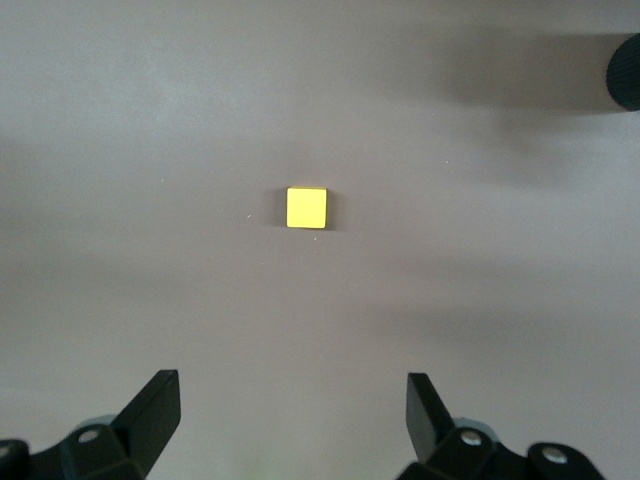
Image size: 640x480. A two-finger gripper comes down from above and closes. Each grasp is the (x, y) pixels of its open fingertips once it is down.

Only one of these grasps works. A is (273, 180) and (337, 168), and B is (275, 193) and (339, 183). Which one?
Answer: B

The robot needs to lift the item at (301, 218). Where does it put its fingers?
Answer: [[283, 205], [333, 206]]

